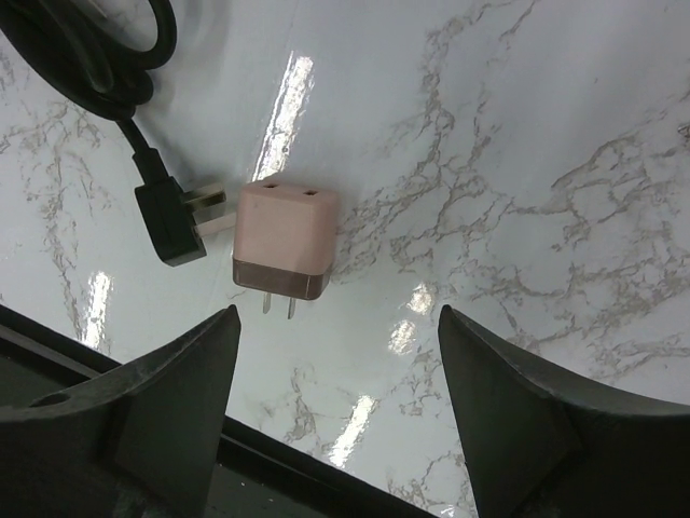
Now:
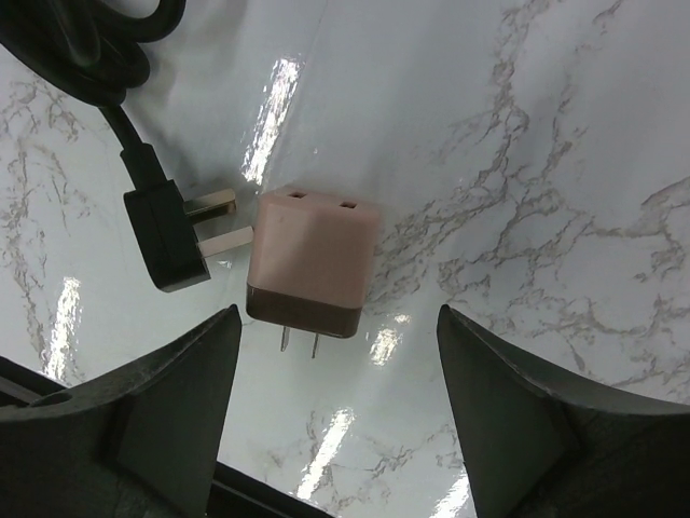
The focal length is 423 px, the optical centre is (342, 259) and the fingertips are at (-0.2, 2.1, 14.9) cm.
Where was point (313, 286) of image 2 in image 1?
[283, 258]
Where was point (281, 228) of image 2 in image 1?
[256, 213]
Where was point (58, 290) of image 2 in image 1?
[88, 270]
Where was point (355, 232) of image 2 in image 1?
[315, 215]
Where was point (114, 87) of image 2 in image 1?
[126, 105]
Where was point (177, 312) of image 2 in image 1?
[182, 283]
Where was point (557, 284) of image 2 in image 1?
[488, 255]
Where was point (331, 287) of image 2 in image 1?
[297, 258]
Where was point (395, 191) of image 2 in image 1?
[351, 180]
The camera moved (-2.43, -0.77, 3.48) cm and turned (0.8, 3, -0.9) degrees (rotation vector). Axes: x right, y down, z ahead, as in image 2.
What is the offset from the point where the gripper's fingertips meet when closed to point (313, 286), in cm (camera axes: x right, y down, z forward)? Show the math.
Match in image 1: (283, 258)
Lens distortion: small
Without the rotation = (283, 258) rotated by (-0.8, -3, 0.9) degrees = (260, 263)
Shift in x = 260 − 313 = -53 px
Pixels from centre = 260 − 342 = -82 px
Depth = (focal length × move right − pixels from centre × move ahead) / shift = (423 × (-2.43) − (-82) × 3.48) / (-53) = (-1027.89 − (-285.36)) / (-53) = -742.53 / (-53) = 14.0 cm
Right of the camera = (x − centre x) × depth / focal length = (313 − 342) × 14.0 / 423 = -1.0 cm
Down from the camera = (y − centre y) × depth / focal length = (286 − 259) × 14.0 / 423 = 0.9 cm
From the fingertips = (right, down, depth) − fingertips = (-1.0, 0.9, 14.0) − (-0.2, 2.1, 14.9) = (-0.8, -1.2, -0.9) cm
Would the fingertips close on that exact spot? maybe
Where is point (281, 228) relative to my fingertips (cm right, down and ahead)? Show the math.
Match in image 1: (256, 213)
Lens distortion: small
Without the rotation = (256, 213) rotated by (-0.8, -3, 0.9) degrees = (234, 217)
Shift in x = 234 − 281 = -47 px
Pixels from centre = 234 − 342 = -108 px
Depth = (focal length × move right − pixels from centre × move ahead) / shift = (423 × (-2.43) − (-108) × 3.48) / (-47) = (-1027.89 − (-375.84)) / (-47) = -652.05 / (-47) = 13.9 cm
Right of the camera = (x − centre x) × depth / focal length = (281 − 342) × 13.9 / 423 = -2.0 cm
Down from the camera = (y − centre y) × depth / focal length = (228 − 259) × 13.9 / 423 = -1.0 cm
From the fingertips = (right, down, depth) − fingertips = (-2.0, -1.0, 13.9) − (-0.2, 2.1, 14.9) = (-1.8, -3.1, -1.0) cm
Would the fingertips close on that exact spot? no
